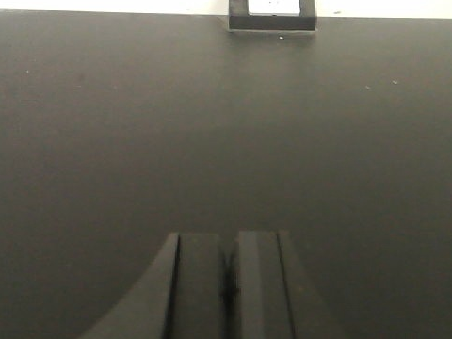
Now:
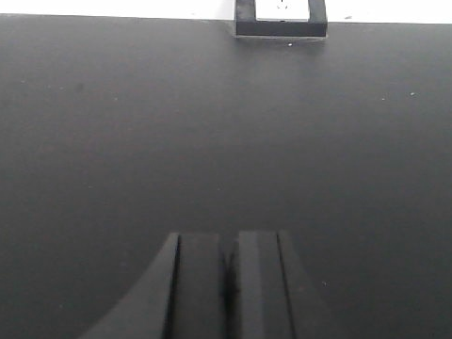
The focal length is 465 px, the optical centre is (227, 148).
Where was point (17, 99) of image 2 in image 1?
[22, 88]
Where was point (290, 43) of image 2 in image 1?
[281, 37]
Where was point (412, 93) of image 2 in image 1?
[396, 82]
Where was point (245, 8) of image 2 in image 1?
[238, 3]
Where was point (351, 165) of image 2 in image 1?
[335, 145]
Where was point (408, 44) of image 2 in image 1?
[394, 37]
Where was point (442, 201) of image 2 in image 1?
[417, 177]
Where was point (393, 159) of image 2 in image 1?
[374, 140]
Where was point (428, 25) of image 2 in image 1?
[415, 20]
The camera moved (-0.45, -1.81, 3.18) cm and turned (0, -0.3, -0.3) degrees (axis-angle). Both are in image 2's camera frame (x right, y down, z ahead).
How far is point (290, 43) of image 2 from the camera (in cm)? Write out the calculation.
Same point in image 1: (281, 37)
Lens distortion: small
With the camera's turn undone = (281, 37) rotated by (0, 0.3, 0.3) degrees = (284, 37)
Disparity in x = 284 - 290 = -6 px, too small to triangulate
Estimated depth ≈ 72.3 cm
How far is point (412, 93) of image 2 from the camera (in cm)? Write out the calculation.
Same point in image 1: (396, 82)
Lens distortion: small
With the camera's turn undone = (396, 82) rotated by (0, 0.3, 0.3) degrees = (399, 83)
Disparity in x = 399 - 412 = -13 px
Pixels from centre = 399 - 227 = 172 px
Depth = (focal length × move right - pixels from centre × move ahead) / disparity = (465 × (-0.45) - 172 × 3.18) / (-13) = (-209.25 - 546.96) / (-13) = -756.21 / (-13) = 58.2 cm
